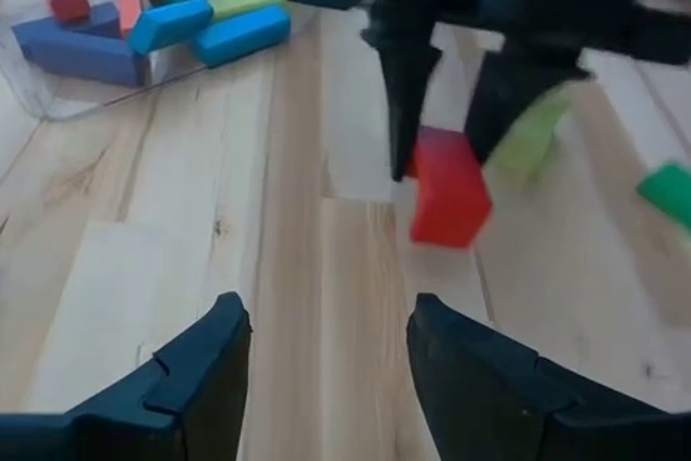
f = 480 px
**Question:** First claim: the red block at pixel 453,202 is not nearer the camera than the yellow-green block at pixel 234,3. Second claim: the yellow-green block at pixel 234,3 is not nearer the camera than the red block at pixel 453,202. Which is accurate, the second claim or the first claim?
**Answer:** the second claim

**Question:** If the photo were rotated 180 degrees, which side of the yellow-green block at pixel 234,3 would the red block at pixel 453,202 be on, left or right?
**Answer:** left

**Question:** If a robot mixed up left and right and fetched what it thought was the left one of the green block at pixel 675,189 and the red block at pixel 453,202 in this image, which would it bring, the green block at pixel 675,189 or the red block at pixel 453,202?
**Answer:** the green block

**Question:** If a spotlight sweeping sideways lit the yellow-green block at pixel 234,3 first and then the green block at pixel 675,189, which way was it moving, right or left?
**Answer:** right

